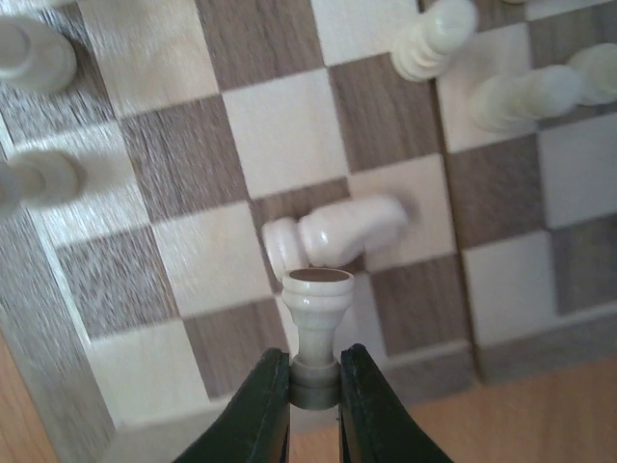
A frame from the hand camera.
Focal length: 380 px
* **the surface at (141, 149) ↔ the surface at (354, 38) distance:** 66mm
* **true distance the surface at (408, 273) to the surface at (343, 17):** 76mm
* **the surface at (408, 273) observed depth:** 118mm
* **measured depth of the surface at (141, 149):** 106mm
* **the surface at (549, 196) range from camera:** 115mm
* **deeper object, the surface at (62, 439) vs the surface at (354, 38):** The surface at (62, 439)
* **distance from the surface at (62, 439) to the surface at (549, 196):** 174mm
